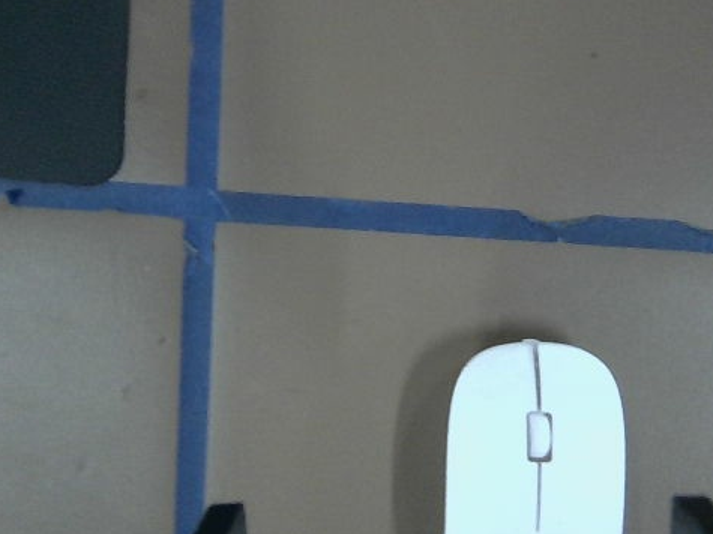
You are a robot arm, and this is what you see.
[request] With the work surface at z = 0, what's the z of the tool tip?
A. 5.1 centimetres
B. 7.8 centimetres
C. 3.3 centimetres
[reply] B
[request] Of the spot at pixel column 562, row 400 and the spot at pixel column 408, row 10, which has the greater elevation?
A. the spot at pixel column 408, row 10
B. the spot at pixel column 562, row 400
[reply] B
